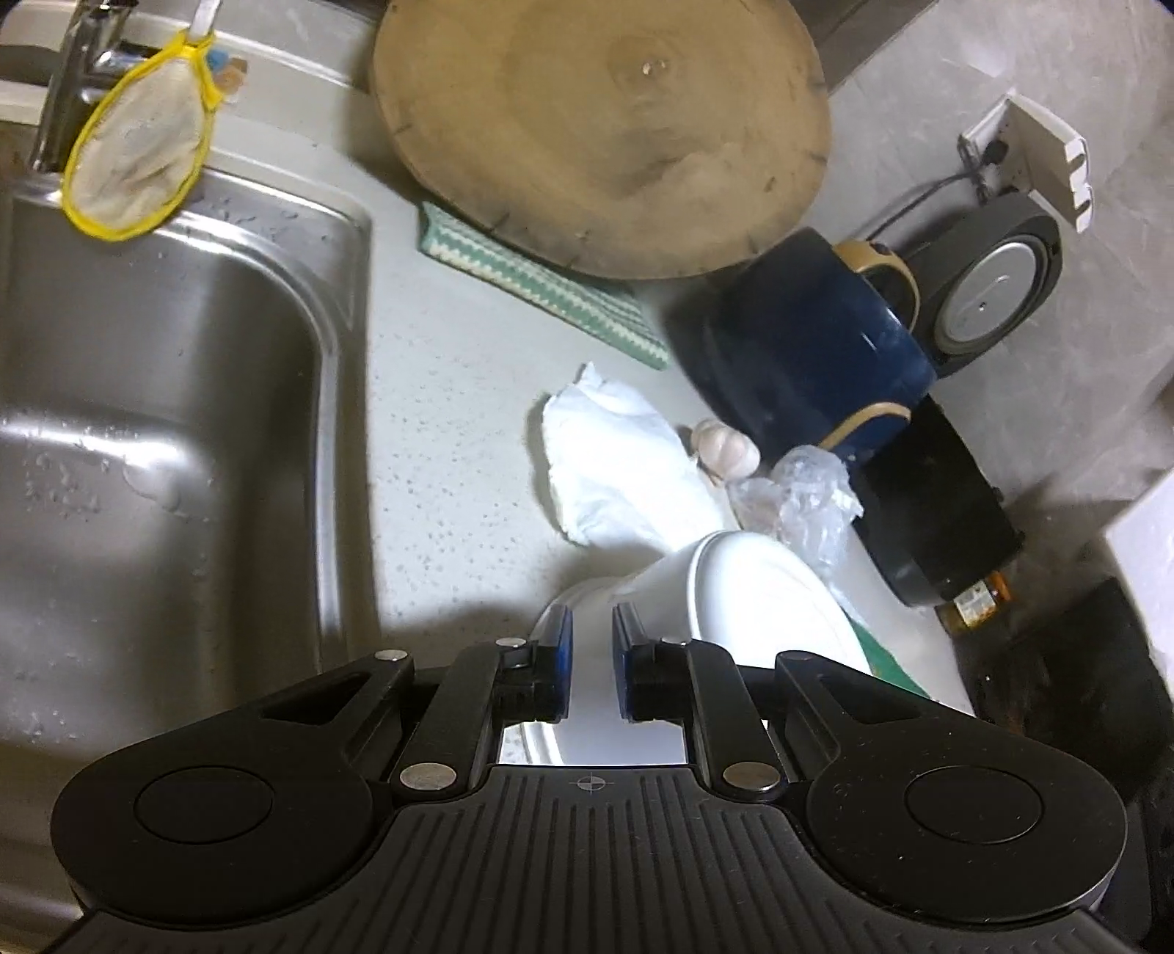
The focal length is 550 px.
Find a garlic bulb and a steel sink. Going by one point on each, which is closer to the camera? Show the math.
Garlic bulb: pixel (727, 452), depth ≈ 36.6 cm
Steel sink: pixel (184, 412), depth ≈ 30.6 cm
Comparison: 30.6 < 36.6
Closer: steel sink
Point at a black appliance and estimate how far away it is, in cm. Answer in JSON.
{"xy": [940, 507], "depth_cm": 51.3}
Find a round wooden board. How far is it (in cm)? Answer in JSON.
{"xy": [610, 125], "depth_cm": 34.6}
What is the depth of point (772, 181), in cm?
41.4
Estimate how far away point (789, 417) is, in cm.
44.1
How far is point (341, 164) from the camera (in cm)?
33.2
